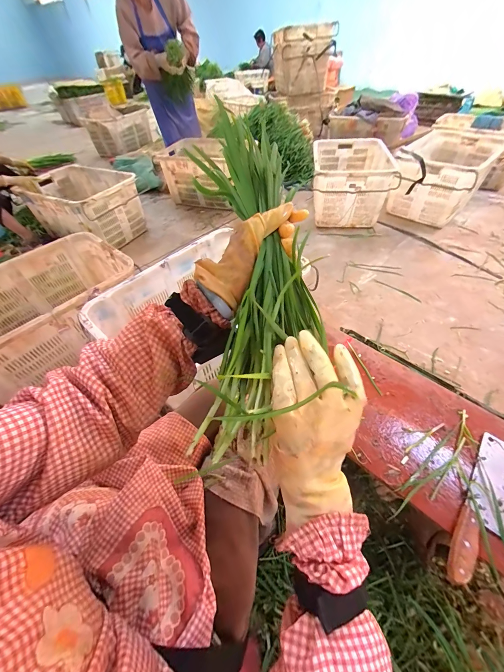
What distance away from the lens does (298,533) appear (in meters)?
0.232

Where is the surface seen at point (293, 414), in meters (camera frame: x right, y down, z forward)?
(0.035, 0.066, 0.224)

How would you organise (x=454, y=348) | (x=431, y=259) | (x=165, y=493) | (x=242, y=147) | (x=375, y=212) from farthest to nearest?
1. (x=375, y=212)
2. (x=431, y=259)
3. (x=454, y=348)
4. (x=165, y=493)
5. (x=242, y=147)

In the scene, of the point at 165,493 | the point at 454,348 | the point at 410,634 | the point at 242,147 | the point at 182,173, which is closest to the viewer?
the point at 242,147

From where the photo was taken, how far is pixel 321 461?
227mm

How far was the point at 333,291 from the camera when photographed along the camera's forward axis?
1424 millimetres

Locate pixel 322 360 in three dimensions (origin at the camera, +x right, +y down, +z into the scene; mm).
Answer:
(65, 22, 244)

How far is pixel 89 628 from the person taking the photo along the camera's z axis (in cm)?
20.8

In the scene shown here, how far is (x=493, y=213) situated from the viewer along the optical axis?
1.865 meters

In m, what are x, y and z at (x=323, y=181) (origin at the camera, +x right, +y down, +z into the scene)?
(0.441, -0.963, 1.634)

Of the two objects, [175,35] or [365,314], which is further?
[175,35]

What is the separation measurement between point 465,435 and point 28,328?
4.041 ft

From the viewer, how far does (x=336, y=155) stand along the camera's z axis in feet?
6.624

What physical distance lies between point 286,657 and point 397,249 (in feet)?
6.091

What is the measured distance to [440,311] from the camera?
1.276 meters

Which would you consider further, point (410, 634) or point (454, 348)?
point (454, 348)

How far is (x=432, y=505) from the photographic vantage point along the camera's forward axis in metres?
0.474

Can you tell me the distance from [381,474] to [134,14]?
242.9 centimetres

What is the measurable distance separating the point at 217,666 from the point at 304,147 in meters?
2.963

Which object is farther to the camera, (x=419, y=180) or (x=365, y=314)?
(x=419, y=180)

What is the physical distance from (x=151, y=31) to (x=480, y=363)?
2619mm

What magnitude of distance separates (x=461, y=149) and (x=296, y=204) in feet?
3.978

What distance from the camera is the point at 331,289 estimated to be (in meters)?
1.433
